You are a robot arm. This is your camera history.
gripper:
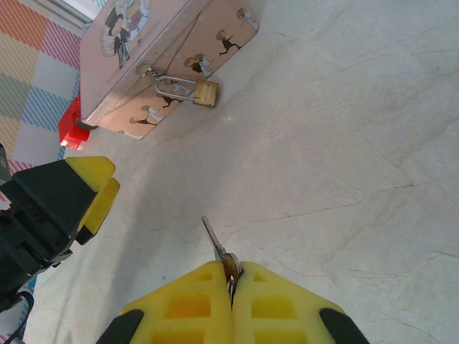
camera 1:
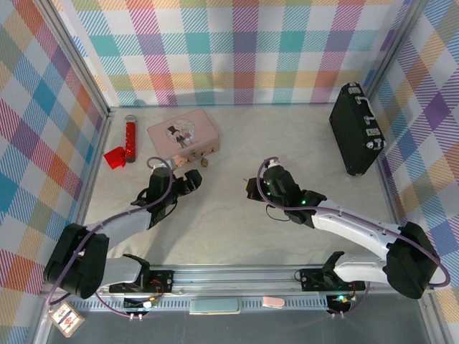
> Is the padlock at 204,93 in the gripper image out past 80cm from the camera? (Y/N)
N
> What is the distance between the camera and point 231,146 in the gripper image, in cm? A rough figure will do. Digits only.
31
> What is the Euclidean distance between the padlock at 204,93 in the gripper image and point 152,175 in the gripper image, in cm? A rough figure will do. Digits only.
14
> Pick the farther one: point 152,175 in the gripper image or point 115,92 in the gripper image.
point 152,175 in the gripper image
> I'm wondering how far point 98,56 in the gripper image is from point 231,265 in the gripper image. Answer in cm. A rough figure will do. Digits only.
39
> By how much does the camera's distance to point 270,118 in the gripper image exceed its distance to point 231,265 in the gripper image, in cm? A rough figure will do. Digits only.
20
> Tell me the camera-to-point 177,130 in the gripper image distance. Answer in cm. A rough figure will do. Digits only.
37
